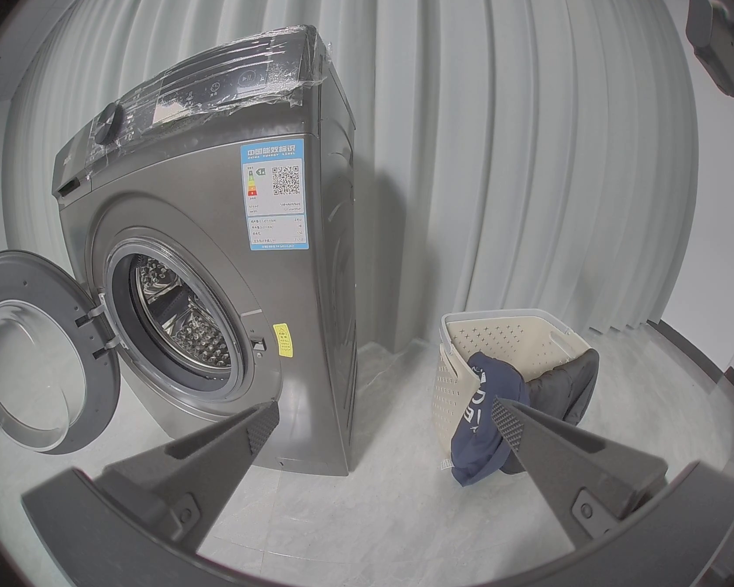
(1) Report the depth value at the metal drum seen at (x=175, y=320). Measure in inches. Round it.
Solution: 22 inches
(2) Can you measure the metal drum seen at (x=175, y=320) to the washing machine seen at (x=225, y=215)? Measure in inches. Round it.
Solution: 22 inches
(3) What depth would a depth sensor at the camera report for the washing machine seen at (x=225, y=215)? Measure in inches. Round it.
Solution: 9 inches
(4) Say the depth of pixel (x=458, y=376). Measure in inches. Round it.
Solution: 18 inches
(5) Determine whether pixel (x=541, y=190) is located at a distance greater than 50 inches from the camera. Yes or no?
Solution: no
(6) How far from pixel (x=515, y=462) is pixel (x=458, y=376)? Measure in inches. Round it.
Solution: 11 inches
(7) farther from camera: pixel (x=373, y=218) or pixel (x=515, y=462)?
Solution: pixel (x=373, y=218)
